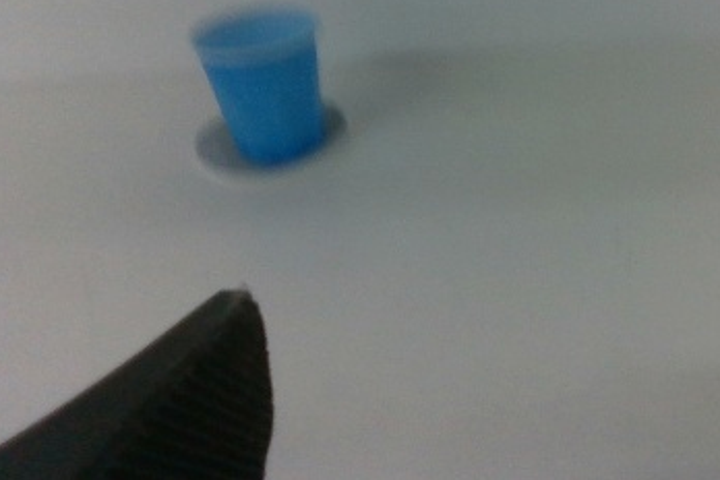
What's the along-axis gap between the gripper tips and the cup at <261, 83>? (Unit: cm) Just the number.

38

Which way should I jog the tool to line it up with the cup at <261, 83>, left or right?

left

